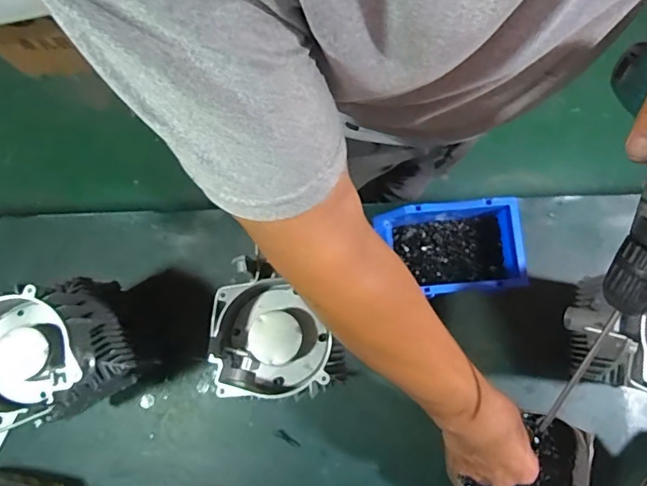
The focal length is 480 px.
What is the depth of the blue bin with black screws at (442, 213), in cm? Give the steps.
Edge pixels: (374, 230), (519, 209)
Physical span ≈ 19.0 cm
Span in pixels = √((519 - 374)² + (230 - 209)²) = 147 px
Depth = focal length · physical span / span in pixels = 480 · 19.0 / 147 = 62.0 cm
